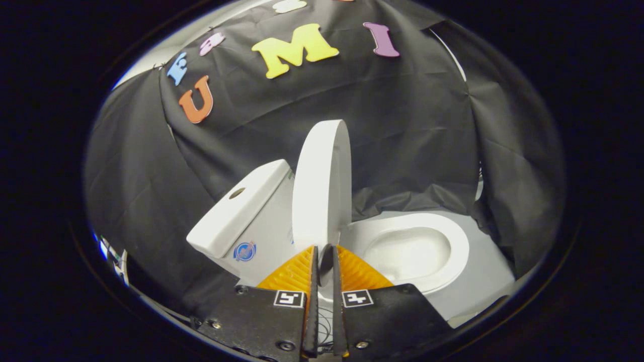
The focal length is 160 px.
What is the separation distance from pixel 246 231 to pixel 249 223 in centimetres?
2.1

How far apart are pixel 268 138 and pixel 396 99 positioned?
78.0cm

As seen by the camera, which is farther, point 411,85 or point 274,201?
point 411,85

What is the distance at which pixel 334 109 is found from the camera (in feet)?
2.570

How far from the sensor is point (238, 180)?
987 mm

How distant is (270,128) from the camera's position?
83.2 centimetres

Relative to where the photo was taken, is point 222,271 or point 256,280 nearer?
point 256,280

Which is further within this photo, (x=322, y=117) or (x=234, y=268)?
(x=322, y=117)

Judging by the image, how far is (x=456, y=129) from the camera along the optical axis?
67.0 cm

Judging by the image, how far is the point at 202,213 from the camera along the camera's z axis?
92.6cm

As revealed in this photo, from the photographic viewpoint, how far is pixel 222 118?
0.750 m

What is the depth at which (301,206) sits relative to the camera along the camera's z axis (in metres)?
0.144

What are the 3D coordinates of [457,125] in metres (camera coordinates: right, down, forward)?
(0.769, -0.391, 0.653)

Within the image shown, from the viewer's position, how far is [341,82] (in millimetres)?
683

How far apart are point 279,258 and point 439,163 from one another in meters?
1.064

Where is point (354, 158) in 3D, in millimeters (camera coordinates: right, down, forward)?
(170, -176, 971)

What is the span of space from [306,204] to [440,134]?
1024 mm
